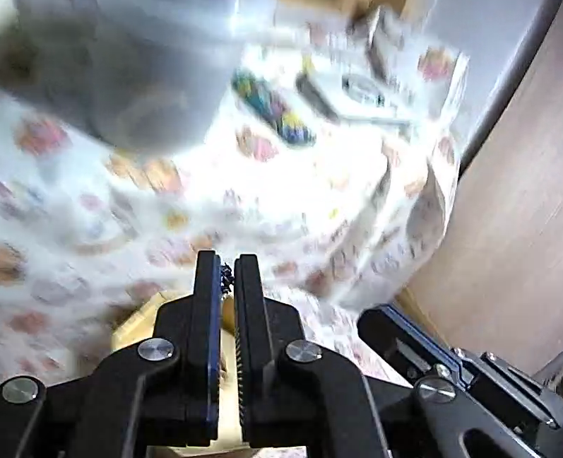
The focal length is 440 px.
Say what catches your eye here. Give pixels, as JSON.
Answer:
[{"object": "gold-coloured box", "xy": [145, 321]}]

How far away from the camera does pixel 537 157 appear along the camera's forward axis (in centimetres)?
34.1

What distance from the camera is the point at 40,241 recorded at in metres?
0.204

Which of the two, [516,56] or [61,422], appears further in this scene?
[516,56]

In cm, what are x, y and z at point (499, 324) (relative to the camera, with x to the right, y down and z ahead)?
(22.0, 10.3, 39.4)

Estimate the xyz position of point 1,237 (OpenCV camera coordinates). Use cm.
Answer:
(-13.9, 1.0, 18.6)

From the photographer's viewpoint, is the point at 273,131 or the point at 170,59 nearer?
the point at 170,59

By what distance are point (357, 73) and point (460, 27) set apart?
0.399 ft

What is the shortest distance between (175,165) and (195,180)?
0.014 m

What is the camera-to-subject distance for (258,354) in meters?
0.087

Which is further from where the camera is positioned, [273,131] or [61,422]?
[273,131]

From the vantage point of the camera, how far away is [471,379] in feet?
0.583

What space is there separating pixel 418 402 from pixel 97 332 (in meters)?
0.274

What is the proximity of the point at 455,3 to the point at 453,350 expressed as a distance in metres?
0.343

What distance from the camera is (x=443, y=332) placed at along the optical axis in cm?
45.1

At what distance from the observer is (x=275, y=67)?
0.336m

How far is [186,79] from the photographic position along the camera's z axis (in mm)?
196

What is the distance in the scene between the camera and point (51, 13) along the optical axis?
0.704ft
